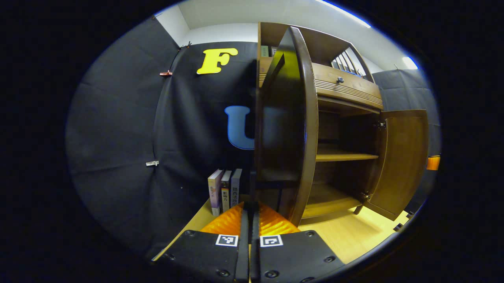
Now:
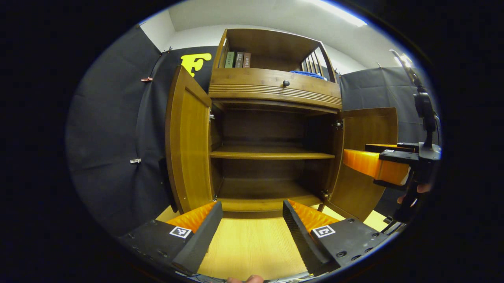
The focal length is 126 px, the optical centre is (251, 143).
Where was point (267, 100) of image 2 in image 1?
[324, 96]
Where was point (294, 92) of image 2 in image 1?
[346, 90]
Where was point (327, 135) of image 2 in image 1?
[369, 136]
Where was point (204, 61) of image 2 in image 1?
[231, 56]
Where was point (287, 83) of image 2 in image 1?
[341, 80]
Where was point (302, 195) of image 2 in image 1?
[341, 198]
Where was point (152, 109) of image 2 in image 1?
[172, 105]
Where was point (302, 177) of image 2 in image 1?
[336, 180]
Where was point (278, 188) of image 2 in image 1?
[315, 191]
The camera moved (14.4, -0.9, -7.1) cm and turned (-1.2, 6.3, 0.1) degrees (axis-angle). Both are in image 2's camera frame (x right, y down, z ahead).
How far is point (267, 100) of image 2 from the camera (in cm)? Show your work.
Same point in image 1: (324, 96)
Lens distortion: too large to triangulate
Depth by eye ≈ 42.8 cm
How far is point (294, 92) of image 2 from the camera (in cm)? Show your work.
Same point in image 1: (346, 90)
Lens distortion: too large to triangulate
Depth by eye ≈ 41.8 cm
